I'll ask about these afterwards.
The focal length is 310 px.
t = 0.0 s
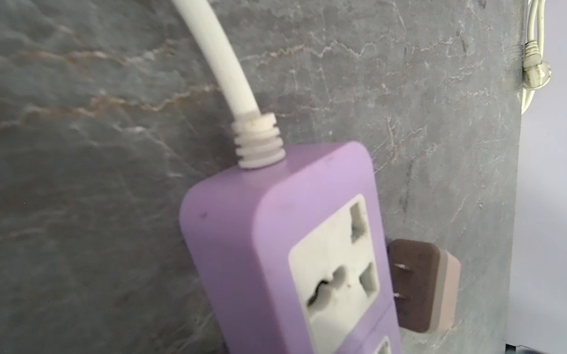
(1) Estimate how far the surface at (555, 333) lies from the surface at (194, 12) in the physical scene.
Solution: 59.2 centimeters or so.
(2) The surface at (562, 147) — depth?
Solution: I'd say 42.0 centimeters.
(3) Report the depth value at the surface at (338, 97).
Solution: The depth is 13.3 centimeters.
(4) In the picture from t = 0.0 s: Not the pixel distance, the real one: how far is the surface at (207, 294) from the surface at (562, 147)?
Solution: They're about 52.9 centimeters apart.
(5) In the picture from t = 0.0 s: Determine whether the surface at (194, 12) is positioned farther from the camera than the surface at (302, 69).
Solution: No.
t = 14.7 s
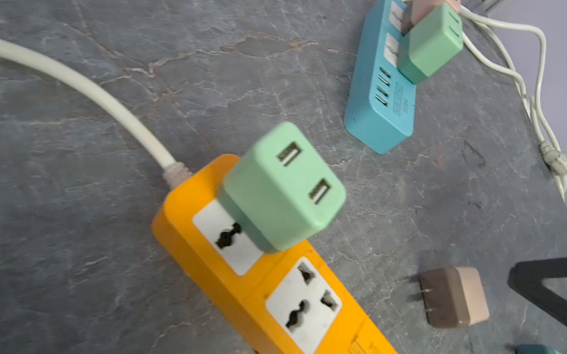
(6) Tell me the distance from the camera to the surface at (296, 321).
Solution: Maybe 15.1 centimeters.
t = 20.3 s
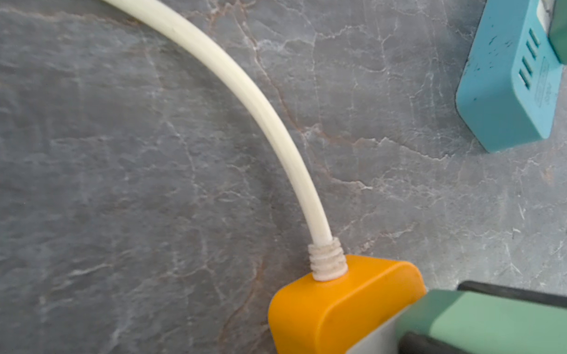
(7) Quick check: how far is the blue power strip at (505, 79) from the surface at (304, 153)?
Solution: About 12.0 centimeters apart.
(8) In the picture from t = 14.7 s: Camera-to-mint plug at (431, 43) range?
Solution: The depth is 25.1 centimeters.
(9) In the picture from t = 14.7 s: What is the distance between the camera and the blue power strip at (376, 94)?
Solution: It's roughly 25.0 centimeters from the lens.
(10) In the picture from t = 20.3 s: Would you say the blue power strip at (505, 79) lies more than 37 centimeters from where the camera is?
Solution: No.
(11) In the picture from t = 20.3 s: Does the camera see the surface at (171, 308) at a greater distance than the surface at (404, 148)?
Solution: No.
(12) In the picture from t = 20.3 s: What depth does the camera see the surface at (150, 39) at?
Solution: Close to 10.7 centimeters.
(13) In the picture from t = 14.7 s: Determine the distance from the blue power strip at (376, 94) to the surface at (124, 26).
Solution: About 17.6 centimeters.
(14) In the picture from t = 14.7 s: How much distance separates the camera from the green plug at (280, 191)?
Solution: The camera is 11.7 centimeters from the green plug at (280, 191).
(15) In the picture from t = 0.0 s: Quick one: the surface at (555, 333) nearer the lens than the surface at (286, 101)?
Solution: No.
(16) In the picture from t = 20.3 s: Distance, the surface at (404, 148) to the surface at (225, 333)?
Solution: It's about 11.8 centimeters.
